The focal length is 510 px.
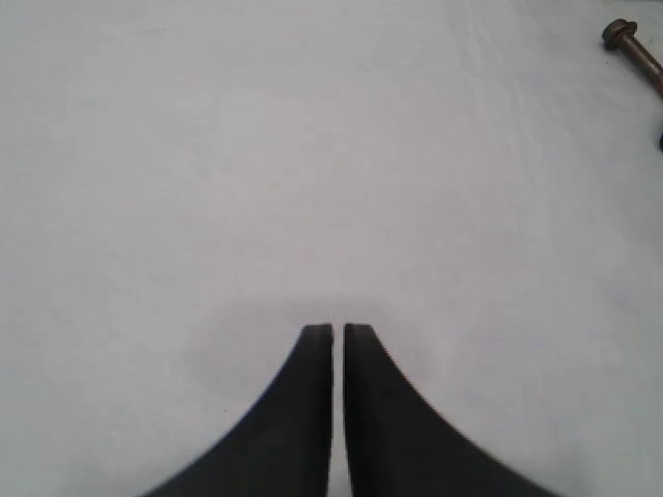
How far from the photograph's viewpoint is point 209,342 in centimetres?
18.7

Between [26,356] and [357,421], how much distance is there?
14.2cm

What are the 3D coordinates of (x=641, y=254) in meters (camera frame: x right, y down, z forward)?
(0.135, 0.012, 0.226)

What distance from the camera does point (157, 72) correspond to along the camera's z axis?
0.880 ft

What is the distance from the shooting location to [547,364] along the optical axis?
193 mm

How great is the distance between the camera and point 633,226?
9.25 inches

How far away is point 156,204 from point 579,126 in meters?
0.215

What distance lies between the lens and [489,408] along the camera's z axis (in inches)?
7.15

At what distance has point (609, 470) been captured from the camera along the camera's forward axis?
17.3 cm

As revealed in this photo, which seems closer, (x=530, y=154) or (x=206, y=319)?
(x=206, y=319)

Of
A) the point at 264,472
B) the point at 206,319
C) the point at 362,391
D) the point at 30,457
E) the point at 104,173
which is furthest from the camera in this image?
the point at 104,173

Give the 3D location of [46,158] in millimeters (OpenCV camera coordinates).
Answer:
(-127, -30, 229)

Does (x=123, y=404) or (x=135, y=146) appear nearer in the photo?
(x=123, y=404)

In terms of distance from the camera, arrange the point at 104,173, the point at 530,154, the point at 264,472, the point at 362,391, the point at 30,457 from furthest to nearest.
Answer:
the point at 530,154, the point at 104,173, the point at 30,457, the point at 362,391, the point at 264,472

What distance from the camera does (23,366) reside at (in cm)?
17.6

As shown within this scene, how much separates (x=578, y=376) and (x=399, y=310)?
0.228 feet

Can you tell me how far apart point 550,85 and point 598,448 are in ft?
0.636

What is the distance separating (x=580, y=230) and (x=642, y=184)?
0.160 feet

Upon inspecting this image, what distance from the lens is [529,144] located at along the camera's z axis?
26.0cm

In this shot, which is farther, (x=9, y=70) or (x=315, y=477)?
(x=9, y=70)

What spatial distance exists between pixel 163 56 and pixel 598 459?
0.879 ft

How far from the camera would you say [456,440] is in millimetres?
72

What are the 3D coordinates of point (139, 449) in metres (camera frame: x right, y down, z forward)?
(-0.061, 0.071, 0.165)
